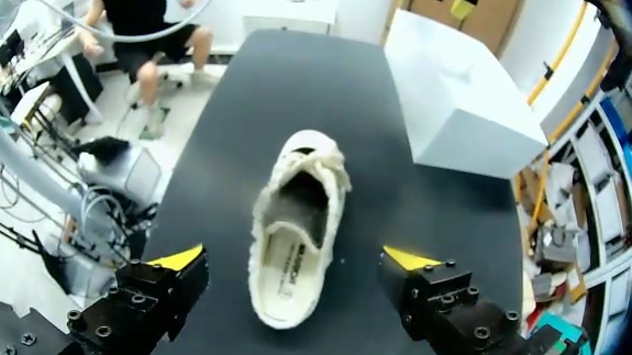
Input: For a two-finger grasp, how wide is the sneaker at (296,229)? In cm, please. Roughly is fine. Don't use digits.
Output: Eight centimetres.
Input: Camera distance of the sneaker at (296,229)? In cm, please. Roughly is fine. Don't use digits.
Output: Twenty-two centimetres.
